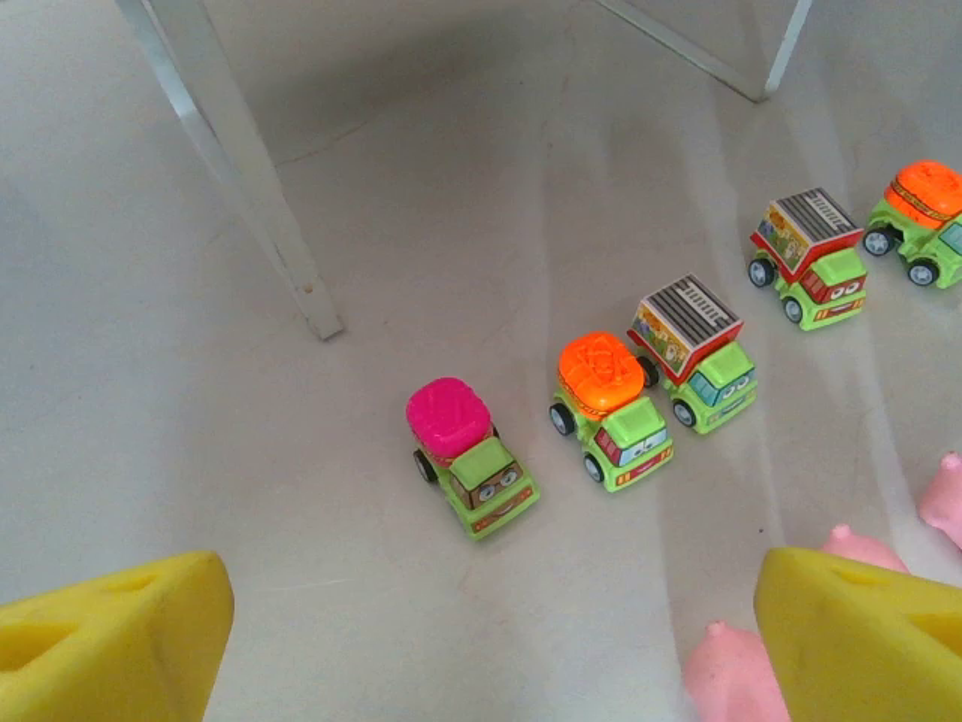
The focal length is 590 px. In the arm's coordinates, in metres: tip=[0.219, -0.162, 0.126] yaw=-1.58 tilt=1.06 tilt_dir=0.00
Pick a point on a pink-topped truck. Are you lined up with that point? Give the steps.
Pink-topped truck: at (466, 452)
Spot straight below the gripper: (497, 675)
Gap right in the picture: about -0.009 m
Gap up in the picture: about 0.063 m
Picture right, in the arm's axes = (cos(yaw), sin(yaw)) = (cos(-1.58), sin(-1.58)) = (-0.009, -1.000)
Picture up, in the arm's axes = (-sin(yaw), cos(yaw)) = (1.000, -0.009)
Move = gap right * picture right + gap up * picture up = -0.009 * (-0.009, -1.000) + 0.063 * (1.000, -0.009) = (0.063, 0.008) m
New position = tip + move = (0.219, -0.162) + (0.063, 0.008) = (0.282, -0.154) m
Length of the move = sqrt(0.063^2 + 0.008^2) = 0.064 m
Lined up (within 0.02 m)? 0.064 >= 0.02, so no
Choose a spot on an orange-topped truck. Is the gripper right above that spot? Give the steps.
Orange-topped truck: at (609, 406)
Spot straight below the gripper: (497, 675)
Gap right in the picture: about 0.040 m
Gap up in the picture: about 0.077 m
Picture right, in the arm's axes = (cos(yaw), sin(yaw)) = (cos(-1.58), sin(-1.58)) = (-0.009, -1.000)
Picture up, in the arm's axes = (-sin(yaw), cos(yaw)) = (1.000, -0.009)
Move = gap right * picture right + gap up * picture up = 0.040 * (-0.009, -1.000) + 0.077 * (1.000, -0.009) = (0.077, -0.041) m
New position = tip + move = (0.219, -0.162) + (0.077, -0.041) = (0.296, -0.203) m
Length of the move = sqrt(0.077^2 + (-0.041)^2) = 0.087 m
Lined up (within 0.02 m)? 0.087 >= 0.02, so no
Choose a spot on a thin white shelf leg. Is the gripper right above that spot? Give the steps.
Thin white shelf leg: at (248, 181)
Spot straight below the gripper: (497, 675)
Gap right in the picture: about -0.077 m
Gap up in the picture: about 0.131 m
Picture right, in the arm's axes = (cos(yaw), sin(yaw)) = (cos(-1.58), sin(-1.58)) = (-0.009, -1.000)
Picture up, in the arm's axes = (-sin(yaw), cos(yaw)) = (1.000, -0.009)
Move = gap right * picture right + gap up * picture up = -0.077 * (-0.009, -1.000) + 0.131 * (1.000, -0.009) = (0.132, 0.076) m
New position = tip + move = (0.219, -0.162) + (0.132, 0.076) = (0.351, -0.086) m
Length of the move = sqrt(0.132^2 + 0.076^2) = 0.152 m
Lined up (within 0.02 m)? 0.152 >= 0.02, so no
